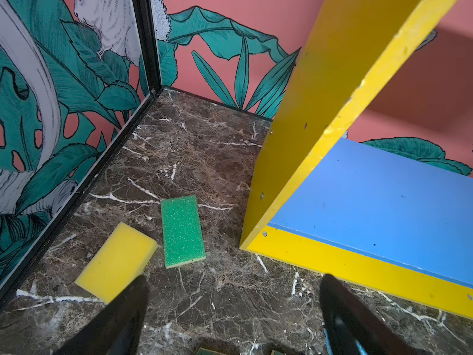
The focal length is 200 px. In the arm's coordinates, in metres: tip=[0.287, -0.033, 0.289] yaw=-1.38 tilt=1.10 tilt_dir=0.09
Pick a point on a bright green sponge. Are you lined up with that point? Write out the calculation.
Bright green sponge: at (182, 230)
Where the gripper would land if lowered vertically: (197, 313)
Gap right in the image ≈ -0.041 m
Gap up in the image ≈ 0.117 m
Image right, in the arm's axes = (cos(yaw), sin(yaw)) = (cos(-1.38), sin(-1.38)) = (0.190, -0.982)
Image up, in the arm's axes = (-sin(yaw), cos(yaw)) = (0.982, 0.190)
Move = gap right * image right + gap up * image up = -0.041 * (0.190, -0.982) + 0.117 * (0.982, 0.190) = (0.107, 0.062) m
New position = tip + move = (0.287, -0.033) + (0.107, 0.062) = (0.394, 0.029) m
Distance to move = sqrt(0.107^2 + 0.062^2) = 0.124 m
Lined up (within 0.02 m)? 0.124 >= 0.02, so no
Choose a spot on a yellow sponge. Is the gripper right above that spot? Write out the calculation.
Yellow sponge: at (117, 261)
Where the gripper would land if lowered vertically: (197, 313)
Gap right in the image ≈ -0.132 m
Gap up in the image ≈ 0.063 m
Image right, in the arm's axes = (cos(yaw), sin(yaw)) = (cos(-1.38), sin(-1.38)) = (0.190, -0.982)
Image up, in the arm's axes = (-sin(yaw), cos(yaw)) = (0.982, 0.190)
Move = gap right * image right + gap up * image up = -0.132 * (0.190, -0.982) + 0.063 * (0.982, 0.190) = (0.037, 0.142) m
New position = tip + move = (0.287, -0.033) + (0.037, 0.142) = (0.324, 0.109) m
Distance to move = sqrt(0.037^2 + 0.142^2) = 0.147 m
Lined up (within 0.02 m)? 0.147 >= 0.02, so no
